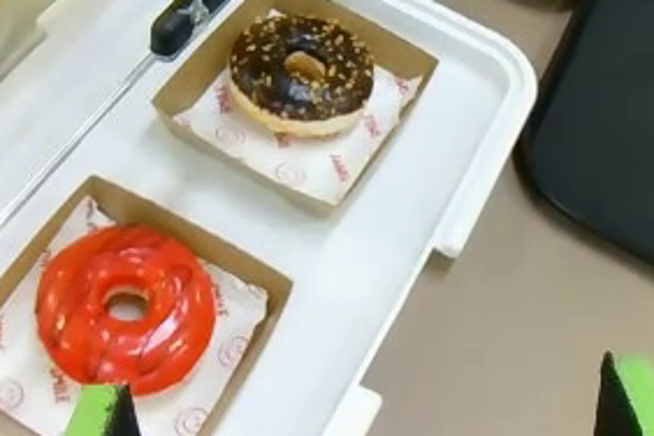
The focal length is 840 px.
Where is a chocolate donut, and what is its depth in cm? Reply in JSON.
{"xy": [300, 73], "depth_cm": 52.6}
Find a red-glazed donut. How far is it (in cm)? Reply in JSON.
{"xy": [147, 355], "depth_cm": 39.1}
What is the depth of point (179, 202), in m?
0.486
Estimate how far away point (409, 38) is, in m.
0.589
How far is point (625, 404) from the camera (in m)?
0.119
